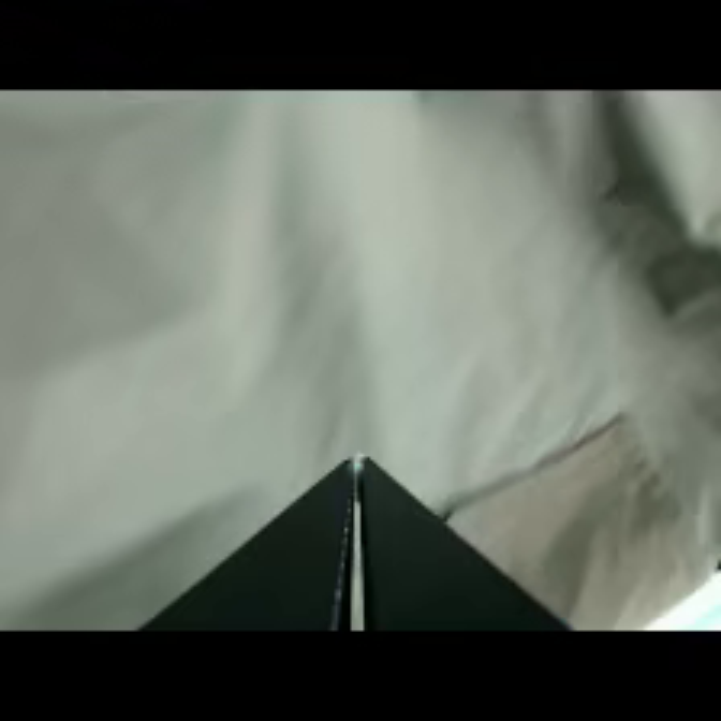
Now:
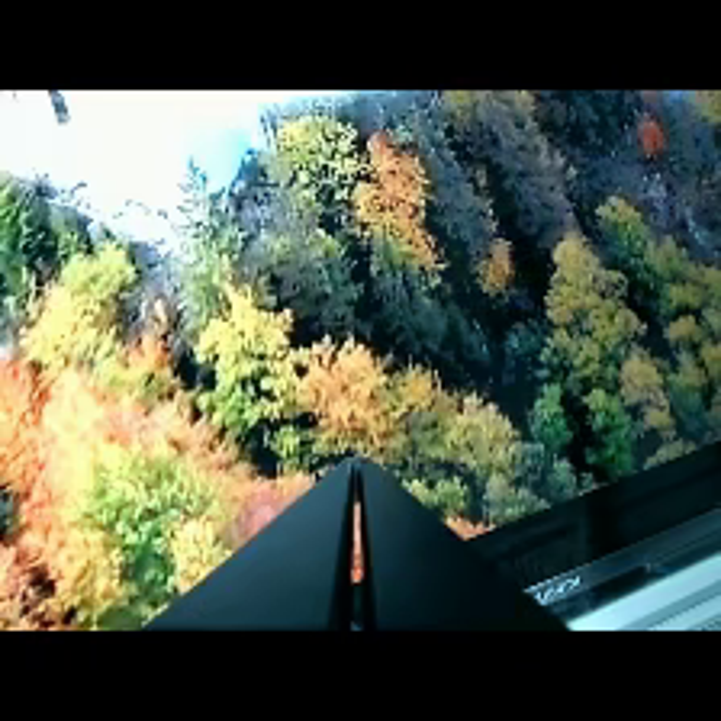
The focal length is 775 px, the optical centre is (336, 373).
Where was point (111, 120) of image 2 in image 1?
out of view
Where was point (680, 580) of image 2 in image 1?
out of view
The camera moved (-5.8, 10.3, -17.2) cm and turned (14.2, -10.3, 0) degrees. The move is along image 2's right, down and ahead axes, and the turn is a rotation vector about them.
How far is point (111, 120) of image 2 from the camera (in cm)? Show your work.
Same point in image 1: out of view, so can't triangulate
Depth ≈ 32.5 cm
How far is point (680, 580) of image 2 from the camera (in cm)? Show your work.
Same point in image 1: out of view, so can't triangulate
Depth ≈ 41.9 cm
